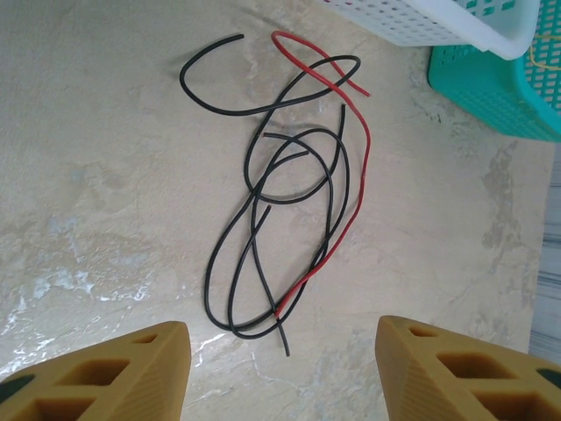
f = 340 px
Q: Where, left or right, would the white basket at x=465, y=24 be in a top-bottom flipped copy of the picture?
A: Right
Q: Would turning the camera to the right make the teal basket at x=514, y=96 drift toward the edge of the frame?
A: No
